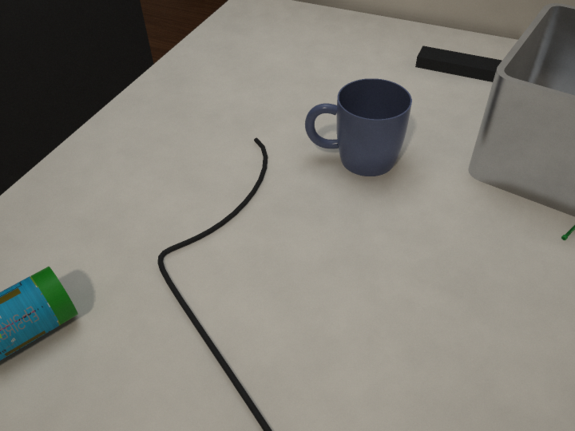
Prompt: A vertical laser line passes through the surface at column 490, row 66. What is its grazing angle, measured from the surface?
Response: 89 degrees

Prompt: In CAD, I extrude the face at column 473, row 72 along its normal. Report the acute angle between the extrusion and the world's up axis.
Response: 89 degrees

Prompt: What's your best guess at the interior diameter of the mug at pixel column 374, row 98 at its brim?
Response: 6.9 centimetres

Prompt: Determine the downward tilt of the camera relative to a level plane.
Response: 46 degrees

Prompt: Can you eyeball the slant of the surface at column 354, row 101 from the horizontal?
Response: 88 degrees

